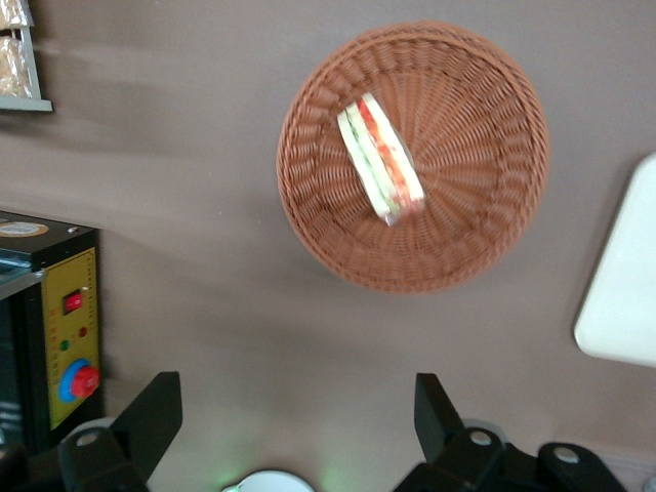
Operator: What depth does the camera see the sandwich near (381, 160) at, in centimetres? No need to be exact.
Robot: 39
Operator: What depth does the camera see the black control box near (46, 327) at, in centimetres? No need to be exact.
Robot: 48
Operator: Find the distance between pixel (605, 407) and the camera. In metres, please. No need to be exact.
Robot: 0.56
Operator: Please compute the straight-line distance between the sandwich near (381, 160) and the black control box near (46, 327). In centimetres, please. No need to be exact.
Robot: 44
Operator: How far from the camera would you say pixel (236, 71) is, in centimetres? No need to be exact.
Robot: 47
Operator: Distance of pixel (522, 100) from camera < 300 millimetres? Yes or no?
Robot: No.
